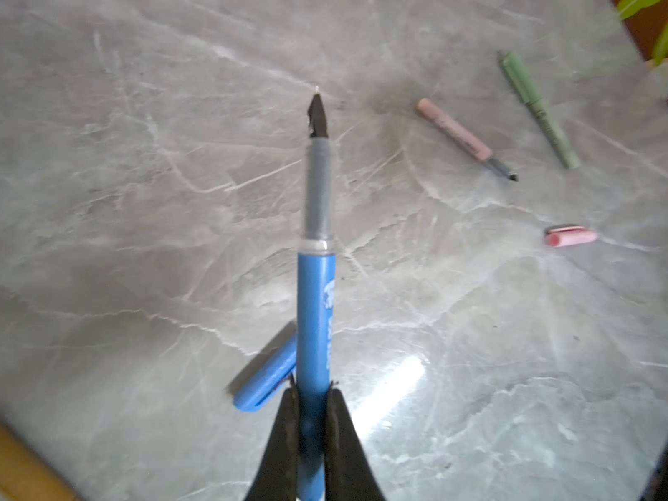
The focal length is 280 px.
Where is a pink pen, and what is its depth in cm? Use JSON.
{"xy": [457, 132], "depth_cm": 25.9}
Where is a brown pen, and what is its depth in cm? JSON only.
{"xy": [6, 459], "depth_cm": 13.3}
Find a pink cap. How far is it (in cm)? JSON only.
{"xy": [570, 236], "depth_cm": 27.9}
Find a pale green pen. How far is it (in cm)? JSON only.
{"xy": [540, 109], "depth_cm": 30.3}
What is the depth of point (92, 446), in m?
0.149
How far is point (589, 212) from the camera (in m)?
0.310
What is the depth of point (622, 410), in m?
0.274
